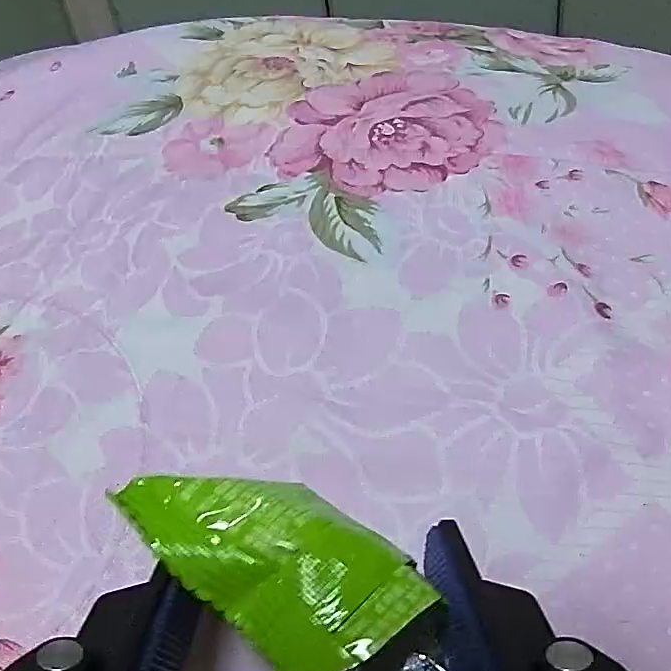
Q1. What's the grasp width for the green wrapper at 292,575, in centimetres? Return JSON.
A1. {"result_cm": 2.7}

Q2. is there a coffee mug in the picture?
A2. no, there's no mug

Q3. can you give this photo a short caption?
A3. a gripper holding a shiny packet over a floral cloth.

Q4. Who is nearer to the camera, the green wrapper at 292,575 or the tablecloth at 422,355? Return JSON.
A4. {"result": "green wrapper"}

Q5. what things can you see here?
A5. a shiny crumpled packet, a flower-patterned cloth and the two dark jaws of a gripper.

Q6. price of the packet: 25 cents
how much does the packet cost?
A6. 25 cents

